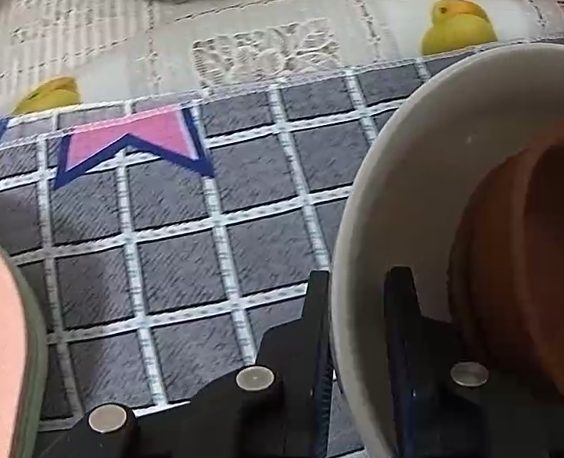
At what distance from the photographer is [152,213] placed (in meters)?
0.222

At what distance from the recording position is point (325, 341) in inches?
3.55

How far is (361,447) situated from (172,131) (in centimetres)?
16.9

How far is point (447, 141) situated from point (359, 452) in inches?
5.42

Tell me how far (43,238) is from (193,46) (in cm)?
12.8

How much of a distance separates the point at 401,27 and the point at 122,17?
0.170 meters

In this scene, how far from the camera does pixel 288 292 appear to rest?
0.212m

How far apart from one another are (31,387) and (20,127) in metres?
0.134

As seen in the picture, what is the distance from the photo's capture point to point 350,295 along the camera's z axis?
87 millimetres

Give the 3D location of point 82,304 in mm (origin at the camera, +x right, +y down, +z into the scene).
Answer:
(-92, 36, 207)

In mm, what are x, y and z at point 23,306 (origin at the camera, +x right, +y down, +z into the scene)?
(-102, 33, 168)

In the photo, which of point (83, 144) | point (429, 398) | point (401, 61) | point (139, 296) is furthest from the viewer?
point (401, 61)

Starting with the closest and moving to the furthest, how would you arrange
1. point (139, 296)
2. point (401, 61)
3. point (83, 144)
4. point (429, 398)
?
point (429, 398), point (139, 296), point (83, 144), point (401, 61)

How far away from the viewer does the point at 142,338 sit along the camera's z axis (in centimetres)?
20.2

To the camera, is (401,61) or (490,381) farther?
(401,61)

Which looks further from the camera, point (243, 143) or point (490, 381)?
point (243, 143)

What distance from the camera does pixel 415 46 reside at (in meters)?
0.253

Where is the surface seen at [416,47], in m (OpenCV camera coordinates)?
(0.075, -0.103, 0.252)

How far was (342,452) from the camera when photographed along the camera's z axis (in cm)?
18.4

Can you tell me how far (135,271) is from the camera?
0.694 feet

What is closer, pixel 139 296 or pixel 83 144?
pixel 139 296

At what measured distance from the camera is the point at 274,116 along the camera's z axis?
0.236 meters

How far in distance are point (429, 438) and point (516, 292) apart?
3.1cm
